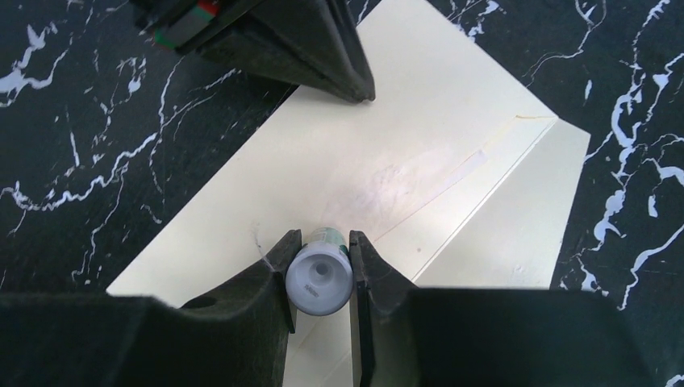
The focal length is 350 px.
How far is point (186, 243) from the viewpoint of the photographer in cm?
17.6

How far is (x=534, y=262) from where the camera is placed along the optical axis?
0.178 metres

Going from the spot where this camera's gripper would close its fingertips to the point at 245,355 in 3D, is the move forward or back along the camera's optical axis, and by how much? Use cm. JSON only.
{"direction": "back", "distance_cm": 9.0}

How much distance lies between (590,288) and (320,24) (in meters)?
0.181

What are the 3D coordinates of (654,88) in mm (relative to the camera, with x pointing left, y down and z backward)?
(-166, -58, -184)

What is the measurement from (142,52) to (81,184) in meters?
0.075

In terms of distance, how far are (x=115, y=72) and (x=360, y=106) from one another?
12.9cm

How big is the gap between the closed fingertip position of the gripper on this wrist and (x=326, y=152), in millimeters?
50

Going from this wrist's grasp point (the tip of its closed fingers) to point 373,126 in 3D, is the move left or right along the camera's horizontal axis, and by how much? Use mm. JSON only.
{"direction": "right", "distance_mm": 24}

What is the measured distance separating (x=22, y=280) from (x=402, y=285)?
0.649 ft

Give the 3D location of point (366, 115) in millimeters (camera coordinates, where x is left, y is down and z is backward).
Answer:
(-12, -42, -180)

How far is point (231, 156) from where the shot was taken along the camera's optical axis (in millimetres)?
179

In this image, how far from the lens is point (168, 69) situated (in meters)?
0.181

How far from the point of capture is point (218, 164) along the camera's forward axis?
179 mm

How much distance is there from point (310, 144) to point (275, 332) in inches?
4.37

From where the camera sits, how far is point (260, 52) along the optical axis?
5.19 inches

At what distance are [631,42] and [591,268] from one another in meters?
0.123

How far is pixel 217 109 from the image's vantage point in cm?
18.0

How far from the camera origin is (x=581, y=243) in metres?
0.179

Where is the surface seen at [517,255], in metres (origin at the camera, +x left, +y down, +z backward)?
(-0.089, 0.030, -0.178)

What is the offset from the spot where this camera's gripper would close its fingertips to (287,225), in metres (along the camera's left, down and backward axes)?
(0.020, -0.003, -0.028)

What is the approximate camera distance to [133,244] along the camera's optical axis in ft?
0.577
